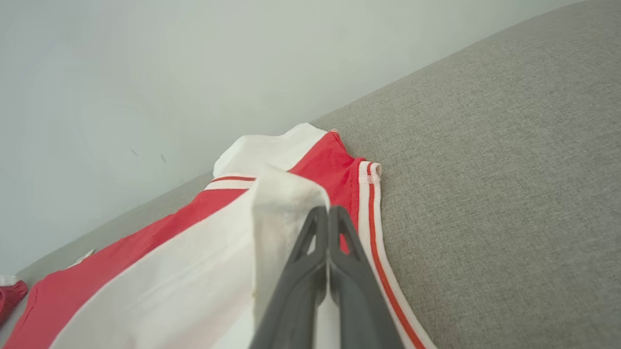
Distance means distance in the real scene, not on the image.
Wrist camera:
distance from the spot at (144, 84) to the spot at (40, 90)?
6.1 inches
In three-dimensional space, how far apart are the spot at (520, 216) and the spot at (566, 102)?
3.6 inches
the spot at (566, 102) or the spot at (40, 90) nearer to camera
the spot at (566, 102)
dist the spot at (411, 117) to the spot at (284, 120)?
10.5 inches
I need to know: is the spot at (284, 120) nearer the camera than the spot at (520, 216) is?
no
the depth at the spot at (413, 308)?
5.3 inches
